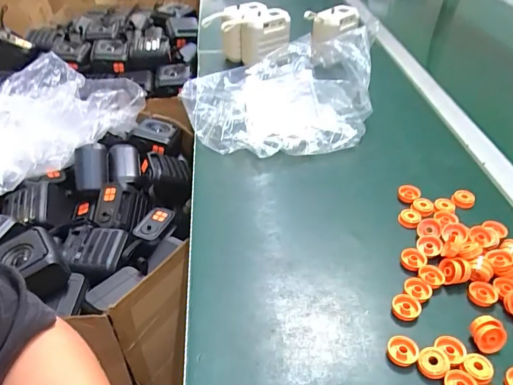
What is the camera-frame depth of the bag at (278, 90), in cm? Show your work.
Opposite edges: (183, 105), (371, 70)
Real span parallel to the image plane ~ 30.5 cm
Apparent span = sqrt((371 - 183)**2 + (105 - 70)**2) = 191 px
Focal length ~ 400 px
Depth = focal length * real span / apparent span = 400 * 30.5 / 191 = 63.9 cm
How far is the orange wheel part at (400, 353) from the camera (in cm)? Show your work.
Opposite edges: (386, 351), (419, 351)
Real span parallel to the image plane ~ 2.9 cm
Apparent span = 419 - 386 = 33 px
Depth = focal length * real span / apparent span = 400 * 2.9 / 33 = 35.2 cm
